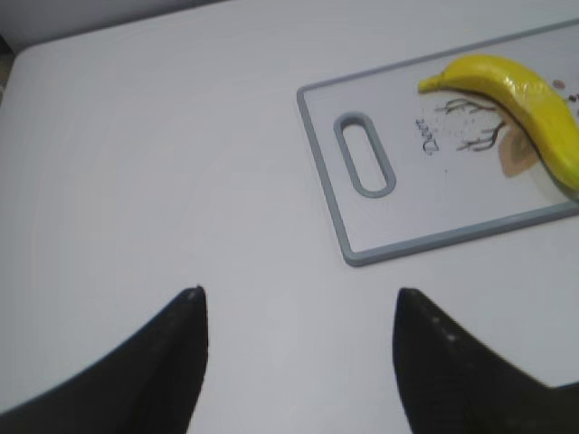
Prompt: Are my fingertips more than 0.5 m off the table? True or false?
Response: false

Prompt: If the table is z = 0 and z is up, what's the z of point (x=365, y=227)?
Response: about 0.000 m

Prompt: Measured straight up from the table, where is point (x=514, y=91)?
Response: about 0.032 m

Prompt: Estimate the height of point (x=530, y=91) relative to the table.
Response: about 0.035 m

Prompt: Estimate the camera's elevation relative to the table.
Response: about 0.342 m

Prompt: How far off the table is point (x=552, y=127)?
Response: about 0.033 m

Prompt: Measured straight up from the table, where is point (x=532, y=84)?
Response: about 0.036 m

